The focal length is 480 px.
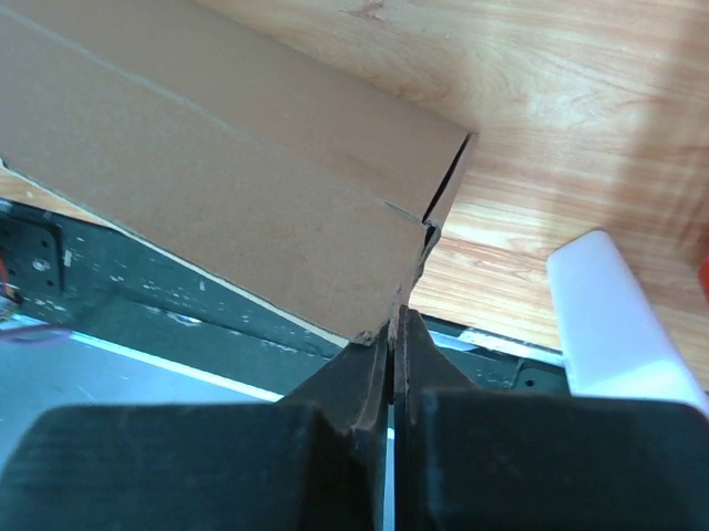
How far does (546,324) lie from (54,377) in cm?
49.7

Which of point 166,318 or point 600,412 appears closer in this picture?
point 600,412

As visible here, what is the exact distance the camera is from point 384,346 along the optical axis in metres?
0.107

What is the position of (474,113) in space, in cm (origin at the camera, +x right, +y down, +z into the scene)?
(7.9, -10.0, 30.4)

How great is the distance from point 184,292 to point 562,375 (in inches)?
12.67

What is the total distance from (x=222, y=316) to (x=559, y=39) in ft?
1.100

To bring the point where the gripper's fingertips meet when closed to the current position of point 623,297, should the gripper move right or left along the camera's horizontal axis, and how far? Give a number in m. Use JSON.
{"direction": "right", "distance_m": 0.126}

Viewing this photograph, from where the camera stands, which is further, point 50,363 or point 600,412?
point 50,363

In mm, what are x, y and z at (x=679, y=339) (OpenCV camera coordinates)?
(233, 53, 321)

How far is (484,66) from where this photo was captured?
0.291m

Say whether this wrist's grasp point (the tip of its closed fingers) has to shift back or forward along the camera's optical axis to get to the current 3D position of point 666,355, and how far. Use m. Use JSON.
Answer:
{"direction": "forward", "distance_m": 0.026}

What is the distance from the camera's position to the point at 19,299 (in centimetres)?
48.6

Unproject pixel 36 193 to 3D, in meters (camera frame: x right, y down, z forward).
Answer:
(-0.275, -0.063, 0.431)

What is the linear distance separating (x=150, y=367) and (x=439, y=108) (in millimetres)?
363

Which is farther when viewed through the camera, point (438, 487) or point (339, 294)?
point (339, 294)

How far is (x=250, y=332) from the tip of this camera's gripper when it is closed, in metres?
0.292

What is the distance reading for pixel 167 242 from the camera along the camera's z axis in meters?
0.145

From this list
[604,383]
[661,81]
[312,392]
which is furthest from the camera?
[661,81]

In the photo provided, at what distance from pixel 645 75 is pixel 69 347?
547mm

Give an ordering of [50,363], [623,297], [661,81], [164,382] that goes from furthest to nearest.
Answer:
1. [50,363]
2. [164,382]
3. [661,81]
4. [623,297]

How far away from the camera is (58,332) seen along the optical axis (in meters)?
0.487

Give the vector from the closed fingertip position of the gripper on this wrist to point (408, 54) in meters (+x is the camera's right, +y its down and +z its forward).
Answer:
(0.029, -0.153, 0.152)

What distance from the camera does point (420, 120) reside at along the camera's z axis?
0.281 metres

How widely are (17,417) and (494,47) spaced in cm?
63.0

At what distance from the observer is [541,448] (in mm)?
31

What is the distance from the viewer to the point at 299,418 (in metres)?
0.036

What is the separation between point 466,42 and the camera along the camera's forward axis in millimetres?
289
